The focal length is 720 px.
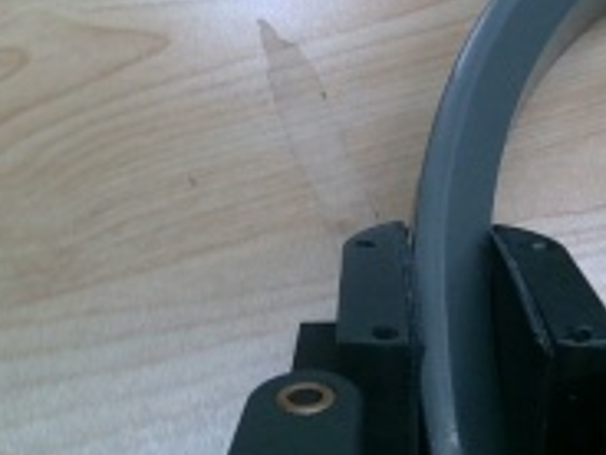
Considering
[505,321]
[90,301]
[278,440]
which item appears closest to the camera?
[278,440]

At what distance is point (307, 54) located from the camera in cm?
14.4

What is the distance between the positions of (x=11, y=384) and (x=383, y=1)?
103 millimetres

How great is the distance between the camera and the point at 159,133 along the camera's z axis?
0.132 metres

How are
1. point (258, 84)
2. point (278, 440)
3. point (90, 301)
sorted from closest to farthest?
point (278, 440) < point (90, 301) < point (258, 84)

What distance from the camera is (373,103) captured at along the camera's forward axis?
0.138m

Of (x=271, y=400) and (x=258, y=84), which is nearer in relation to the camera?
(x=271, y=400)

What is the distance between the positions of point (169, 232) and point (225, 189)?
0.012 meters

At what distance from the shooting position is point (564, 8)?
0.406 feet

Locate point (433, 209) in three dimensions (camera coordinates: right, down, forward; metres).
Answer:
(0.018, -0.002, 0.096)

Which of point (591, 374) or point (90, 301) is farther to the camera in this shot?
point (90, 301)

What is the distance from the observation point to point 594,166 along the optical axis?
0.133m

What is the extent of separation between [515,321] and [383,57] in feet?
0.256

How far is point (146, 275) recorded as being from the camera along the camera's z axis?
117 mm

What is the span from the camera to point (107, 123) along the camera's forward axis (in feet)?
0.435

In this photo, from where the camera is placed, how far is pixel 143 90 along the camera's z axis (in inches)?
5.39

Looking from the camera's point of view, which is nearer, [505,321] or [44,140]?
[505,321]

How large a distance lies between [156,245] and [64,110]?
3.3 cm

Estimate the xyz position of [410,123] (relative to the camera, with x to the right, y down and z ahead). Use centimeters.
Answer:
(2.1, -2.0, 13.6)

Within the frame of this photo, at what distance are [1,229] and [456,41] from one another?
9.4 cm

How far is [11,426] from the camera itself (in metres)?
0.104

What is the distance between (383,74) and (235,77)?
0.095 feet

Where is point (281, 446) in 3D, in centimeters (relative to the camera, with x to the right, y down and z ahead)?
(-0.2, 2.0, 6.4)
